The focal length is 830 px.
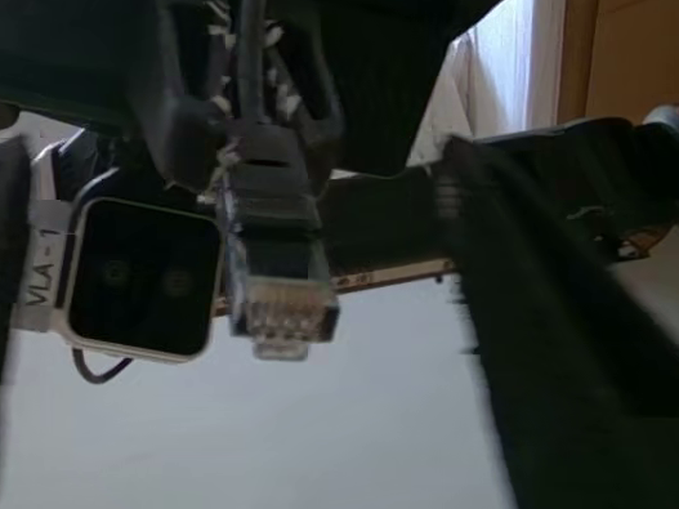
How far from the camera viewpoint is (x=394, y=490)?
188.8 cm

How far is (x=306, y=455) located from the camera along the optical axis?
195.9 cm

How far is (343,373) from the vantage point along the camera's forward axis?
209.1 centimetres

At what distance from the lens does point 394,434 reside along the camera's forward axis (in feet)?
6.475

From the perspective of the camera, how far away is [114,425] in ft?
6.693

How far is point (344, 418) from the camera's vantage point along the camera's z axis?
2.020m

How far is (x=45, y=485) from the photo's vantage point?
1.949m

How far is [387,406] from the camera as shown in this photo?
202.6cm
